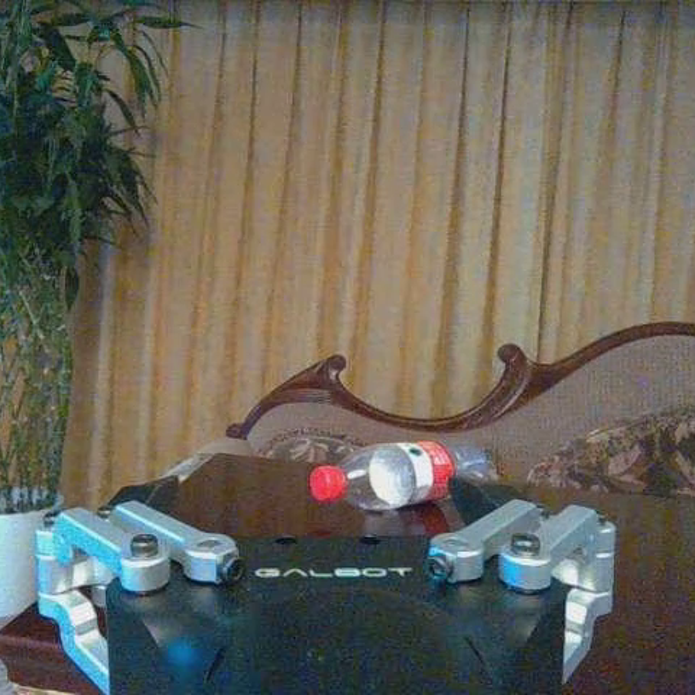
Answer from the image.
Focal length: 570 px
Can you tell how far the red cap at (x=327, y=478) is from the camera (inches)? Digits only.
20.1
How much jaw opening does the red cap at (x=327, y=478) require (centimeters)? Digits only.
3.3
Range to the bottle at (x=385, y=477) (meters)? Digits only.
0.558
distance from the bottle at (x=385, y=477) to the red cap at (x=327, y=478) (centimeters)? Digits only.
7.7
